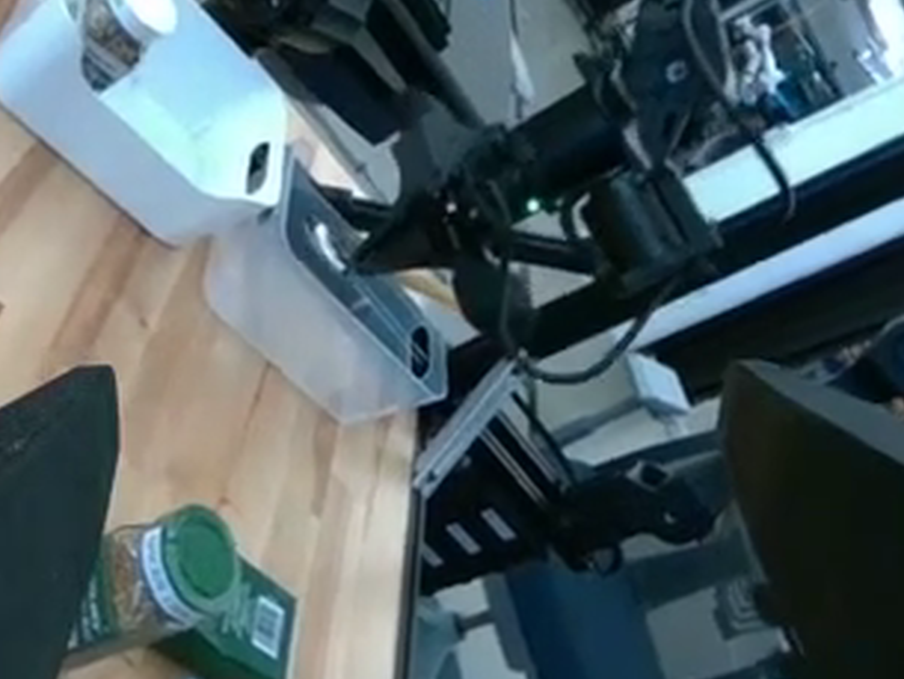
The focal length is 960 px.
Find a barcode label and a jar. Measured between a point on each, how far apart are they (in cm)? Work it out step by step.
Barcode label: pixel (265, 624), depth ≈ 51.5 cm
Jar: pixel (167, 576), depth ≈ 37.4 cm
Gap in the image plane ≈ 8.1 cm
Depth gap = 51.5 - 37.4 = 14.1 cm
Distance = √(gap in the image plane² + depth gap²) = √(8.1² + 14.1²) = 16.3 cm
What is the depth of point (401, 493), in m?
0.764
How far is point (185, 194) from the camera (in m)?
0.620
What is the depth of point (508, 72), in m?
1.473
